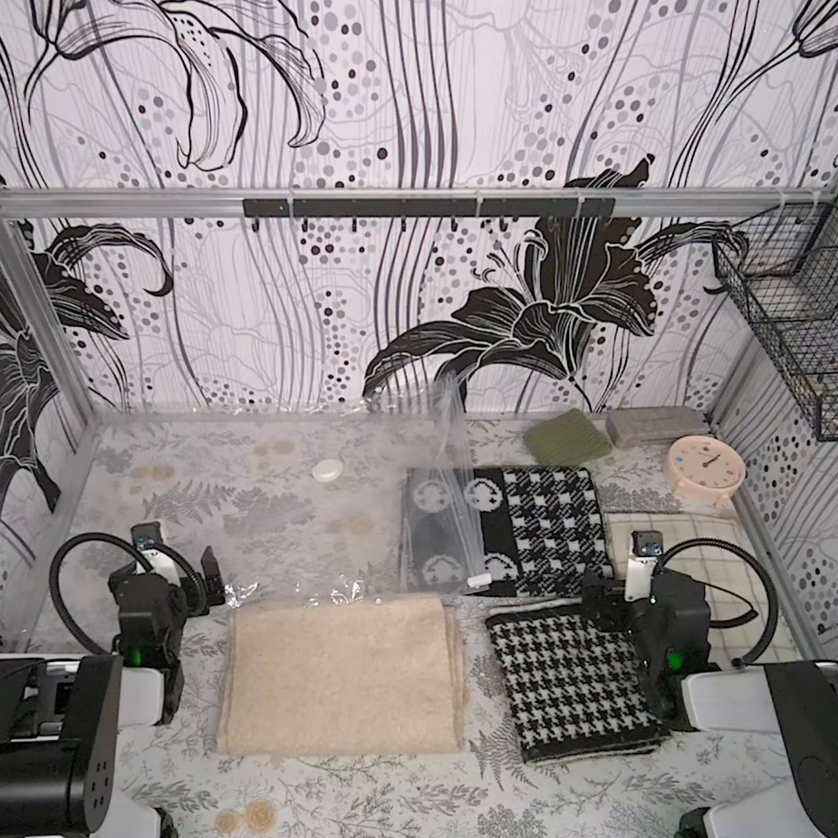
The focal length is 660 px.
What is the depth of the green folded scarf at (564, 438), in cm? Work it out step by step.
Endpoints: (524, 445), (604, 432)
Physical size ≈ 14.7 cm
Apparent size = sqrt((604 - 524)^2 + (445 - 432)^2) = 81 px
Depth = focal length * physical size / apparent size = 660 * 14.7 / 81 = 119.8 cm
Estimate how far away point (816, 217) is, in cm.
94.1
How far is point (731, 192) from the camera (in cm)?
94.7
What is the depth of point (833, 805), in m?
0.460
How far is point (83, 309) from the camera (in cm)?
109.1
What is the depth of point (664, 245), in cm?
101.8
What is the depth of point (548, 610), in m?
0.932
